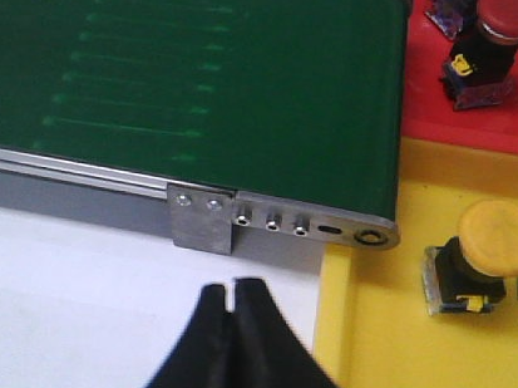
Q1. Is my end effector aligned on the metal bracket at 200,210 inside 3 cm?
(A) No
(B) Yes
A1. (A) No

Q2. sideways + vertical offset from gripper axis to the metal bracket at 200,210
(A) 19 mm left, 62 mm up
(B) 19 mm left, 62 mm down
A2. (B) 19 mm left, 62 mm down

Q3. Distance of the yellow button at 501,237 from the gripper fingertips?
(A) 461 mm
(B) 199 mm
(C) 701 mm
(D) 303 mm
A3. (B) 199 mm

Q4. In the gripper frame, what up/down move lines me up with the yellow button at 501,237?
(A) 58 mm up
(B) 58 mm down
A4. (B) 58 mm down

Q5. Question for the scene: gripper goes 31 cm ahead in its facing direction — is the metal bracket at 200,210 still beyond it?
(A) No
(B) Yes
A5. (A) No

